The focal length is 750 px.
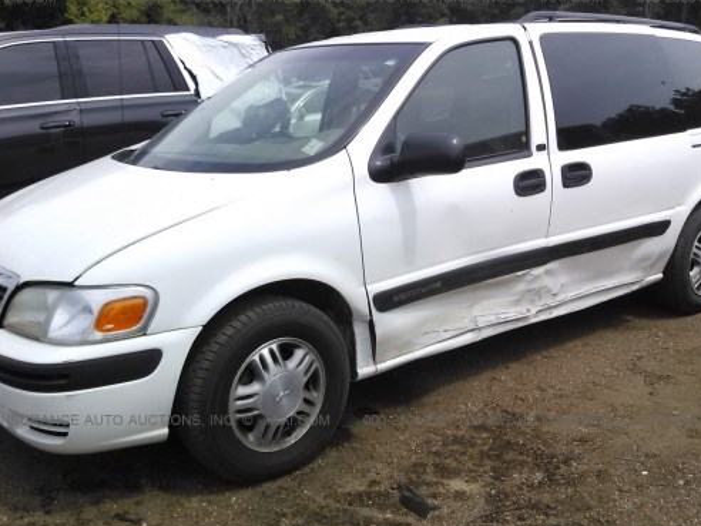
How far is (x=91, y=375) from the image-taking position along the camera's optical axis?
2.57 metres

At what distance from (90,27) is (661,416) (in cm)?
533

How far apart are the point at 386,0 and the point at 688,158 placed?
5017cm

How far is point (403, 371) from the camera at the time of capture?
13.5 ft

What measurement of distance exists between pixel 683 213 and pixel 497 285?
161 cm

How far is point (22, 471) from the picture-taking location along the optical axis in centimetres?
310

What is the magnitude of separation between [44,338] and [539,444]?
207 cm

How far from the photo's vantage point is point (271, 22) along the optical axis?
2033 inches

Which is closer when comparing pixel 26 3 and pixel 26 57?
pixel 26 57

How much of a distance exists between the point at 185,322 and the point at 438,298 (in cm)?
124

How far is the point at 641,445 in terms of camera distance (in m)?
3.30

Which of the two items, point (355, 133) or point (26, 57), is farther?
point (26, 57)

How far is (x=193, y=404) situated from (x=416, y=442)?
1.08m

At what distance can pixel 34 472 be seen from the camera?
3097mm

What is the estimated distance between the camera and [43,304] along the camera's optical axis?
8.71 ft

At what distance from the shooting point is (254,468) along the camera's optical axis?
2.93 meters

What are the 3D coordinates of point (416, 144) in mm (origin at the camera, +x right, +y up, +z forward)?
(270, 482, 3065)

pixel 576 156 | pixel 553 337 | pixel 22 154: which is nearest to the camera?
pixel 576 156

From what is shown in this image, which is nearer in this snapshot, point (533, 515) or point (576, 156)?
point (533, 515)

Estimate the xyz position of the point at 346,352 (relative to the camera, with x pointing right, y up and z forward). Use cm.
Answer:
(-1, -37, 315)

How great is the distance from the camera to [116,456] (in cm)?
324

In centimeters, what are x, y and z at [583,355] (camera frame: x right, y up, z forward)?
(132, -53, 430)

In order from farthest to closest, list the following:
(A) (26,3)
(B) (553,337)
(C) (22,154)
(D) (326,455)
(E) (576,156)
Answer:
(A) (26,3)
(C) (22,154)
(B) (553,337)
(E) (576,156)
(D) (326,455)
